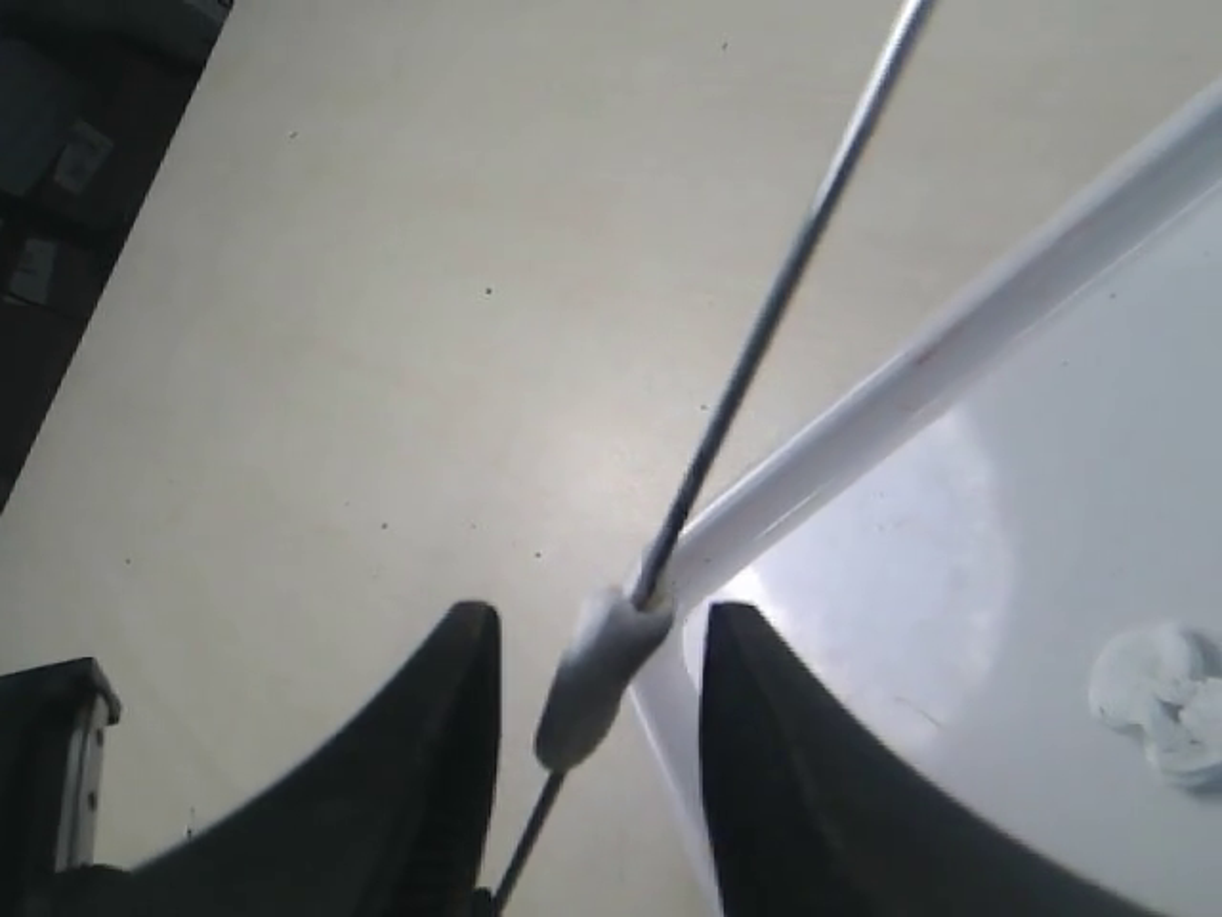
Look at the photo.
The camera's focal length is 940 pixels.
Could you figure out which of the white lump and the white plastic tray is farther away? white plastic tray
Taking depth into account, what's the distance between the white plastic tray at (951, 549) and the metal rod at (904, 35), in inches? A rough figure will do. 6
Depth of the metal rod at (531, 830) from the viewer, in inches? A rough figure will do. 11
